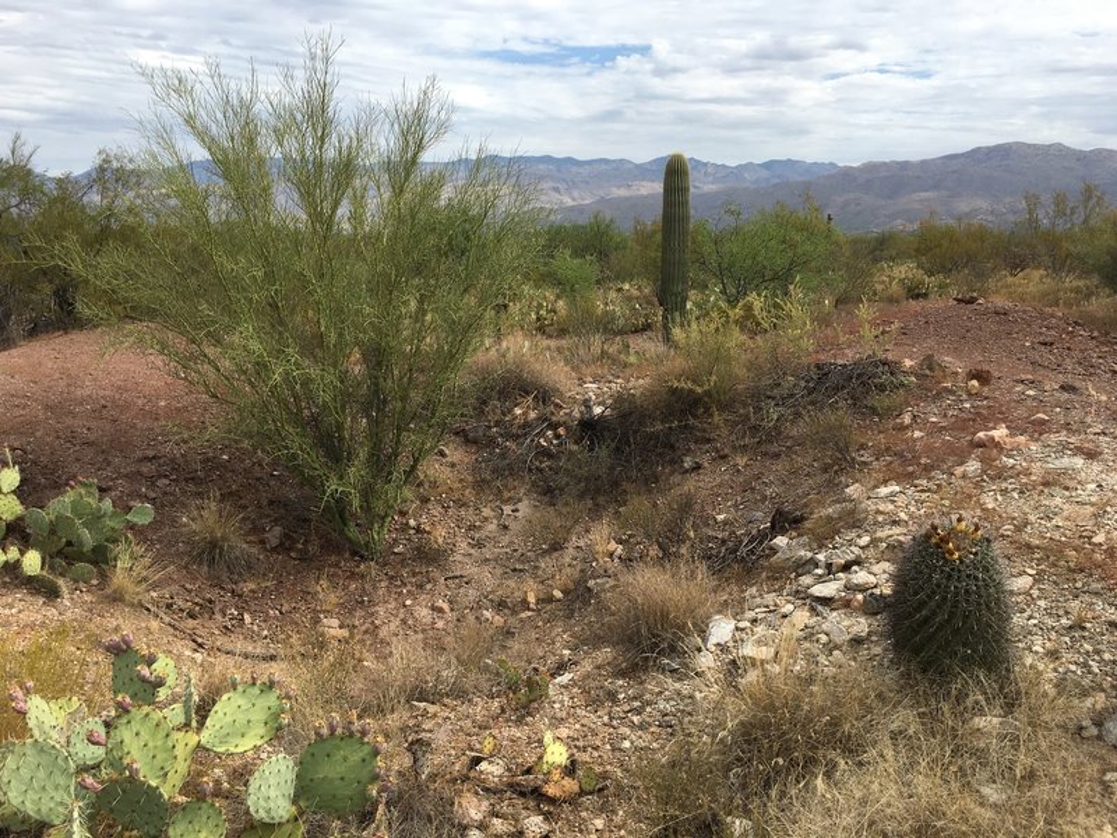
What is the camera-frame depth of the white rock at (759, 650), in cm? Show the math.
Edges: (738, 646), (775, 654)
Physical size parallel to the image plane ≈ 19.5 cm
Apparent size = √((775 − 738)² + (654 − 646)²) = 38 px
Focal length ≈ 790 px
Distance from the camera = focal length × physical size / apparent size = 790 × 19.5 / 38 = 405.4 cm
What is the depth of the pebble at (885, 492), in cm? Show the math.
Edges: (869, 496), (901, 488)
Physical size parallel to the image plane ≈ 23.7 cm
Apparent size = √((901 − 869)² + (496 − 488)²) = 33 px
Distance from the camera = focal length × physical size / apparent size = 790 × 23.7 / 33 = 567.4 cm
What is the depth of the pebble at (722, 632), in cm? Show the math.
Edges: (714, 616), (714, 649)
Physical size parallel to the image plane ≈ 19.0 cm
Apparent size = 649 − 616 = 33 px
Distance from the camera = focal length × physical size / apparent size = 790 × 19.0 / 33 = 454.8 cm
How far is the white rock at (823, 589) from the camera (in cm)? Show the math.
Edges: (807, 594), (843, 588)
Physical size parallel to the image plane ≈ 22.1 cm
Apparent size = √((843 − 807)² + (594 − 588)²) = 36 px
Distance from the camera = focal length × physical size / apparent size = 790 × 22.1 / 36 = 485.0 cm
